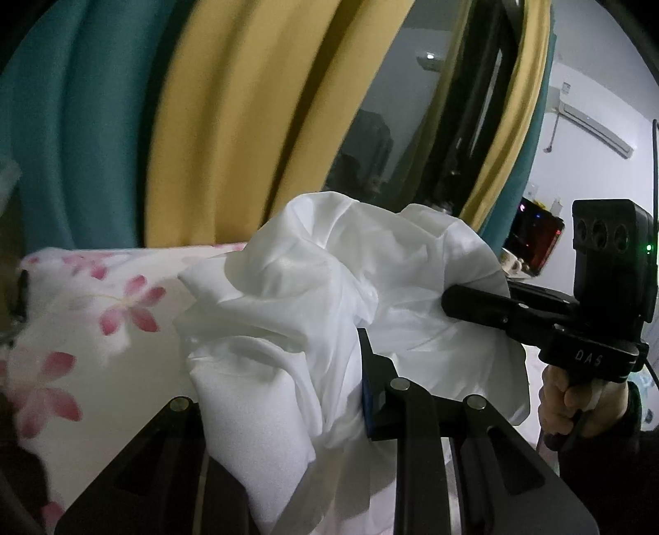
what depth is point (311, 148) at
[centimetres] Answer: 37.7
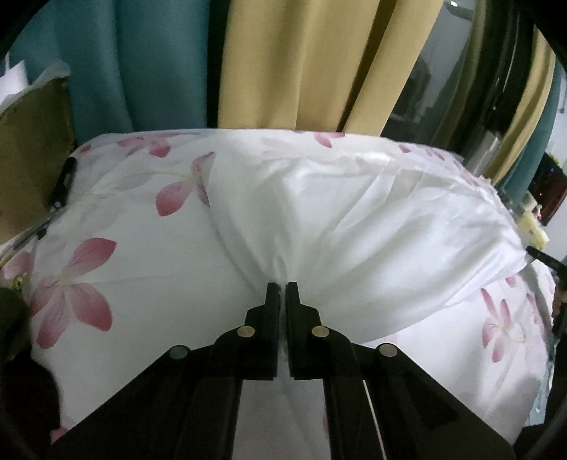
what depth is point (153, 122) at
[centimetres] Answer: 23.8
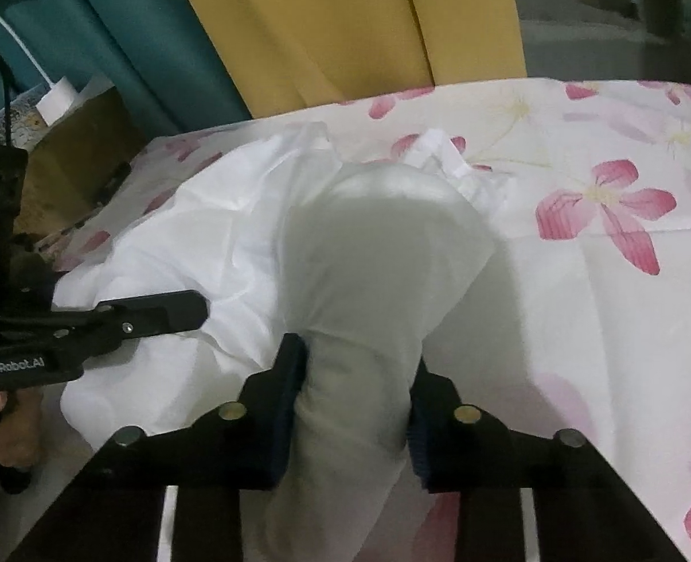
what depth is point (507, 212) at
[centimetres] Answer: 18.4
